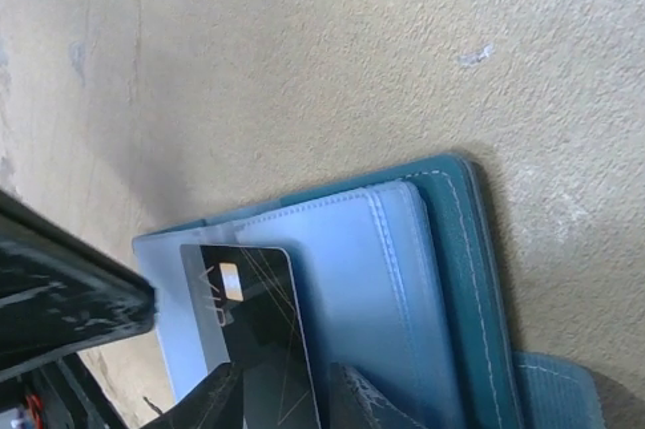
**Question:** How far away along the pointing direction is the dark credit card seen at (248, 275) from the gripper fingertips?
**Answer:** Roughly 2.7 centimetres ahead of the tips.

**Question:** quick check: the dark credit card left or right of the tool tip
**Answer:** Looks like left.

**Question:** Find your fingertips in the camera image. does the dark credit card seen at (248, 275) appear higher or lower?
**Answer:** In the camera image, the dark credit card seen at (248, 275) appears higher than the fingertips.

